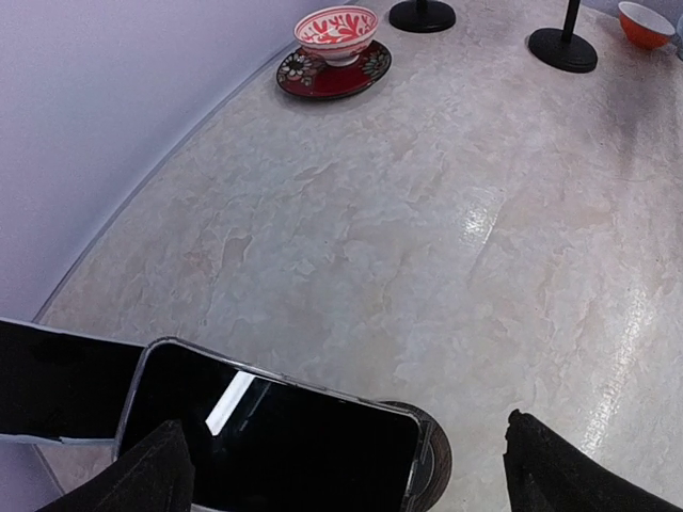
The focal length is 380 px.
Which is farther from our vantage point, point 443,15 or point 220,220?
point 443,15

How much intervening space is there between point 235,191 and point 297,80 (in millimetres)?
192

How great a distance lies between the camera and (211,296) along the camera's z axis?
34.9 cm

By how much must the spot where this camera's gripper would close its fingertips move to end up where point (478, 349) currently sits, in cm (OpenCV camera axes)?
(10.8, 2.4, 19.0)

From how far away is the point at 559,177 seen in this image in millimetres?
348

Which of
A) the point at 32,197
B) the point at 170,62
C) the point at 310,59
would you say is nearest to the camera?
the point at 32,197

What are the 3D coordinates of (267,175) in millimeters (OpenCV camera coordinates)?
(-85, -91, 411)

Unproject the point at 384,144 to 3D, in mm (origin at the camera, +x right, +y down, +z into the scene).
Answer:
(47, -125, 406)

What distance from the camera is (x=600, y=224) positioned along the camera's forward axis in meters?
0.315

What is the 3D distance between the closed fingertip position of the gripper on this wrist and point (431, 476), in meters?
0.189

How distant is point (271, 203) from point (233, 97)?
0.754 feet

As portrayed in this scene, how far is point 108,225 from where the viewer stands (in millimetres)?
439

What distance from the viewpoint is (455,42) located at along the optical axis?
49.2 cm

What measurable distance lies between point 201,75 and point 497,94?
0.408 metres

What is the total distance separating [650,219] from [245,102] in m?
0.528

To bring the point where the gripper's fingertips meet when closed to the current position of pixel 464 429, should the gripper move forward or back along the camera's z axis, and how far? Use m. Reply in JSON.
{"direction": "forward", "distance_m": 0.162}

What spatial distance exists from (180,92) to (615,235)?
1.845 ft

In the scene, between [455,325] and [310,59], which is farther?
[310,59]

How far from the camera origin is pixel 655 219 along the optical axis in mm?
304

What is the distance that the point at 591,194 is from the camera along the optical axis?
1.088 ft

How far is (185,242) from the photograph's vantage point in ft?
1.268

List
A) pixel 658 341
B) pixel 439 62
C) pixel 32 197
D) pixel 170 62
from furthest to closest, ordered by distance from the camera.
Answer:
pixel 439 62 > pixel 170 62 > pixel 32 197 > pixel 658 341

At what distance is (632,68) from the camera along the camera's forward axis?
1.386 feet

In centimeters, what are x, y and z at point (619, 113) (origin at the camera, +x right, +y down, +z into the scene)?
(36.7, -19.0, 38.1)

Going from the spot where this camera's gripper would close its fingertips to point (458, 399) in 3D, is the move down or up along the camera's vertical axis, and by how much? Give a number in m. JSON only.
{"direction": "down", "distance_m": 0.060}

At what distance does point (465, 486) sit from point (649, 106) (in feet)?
1.764

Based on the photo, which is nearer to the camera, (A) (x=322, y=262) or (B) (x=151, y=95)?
(A) (x=322, y=262)
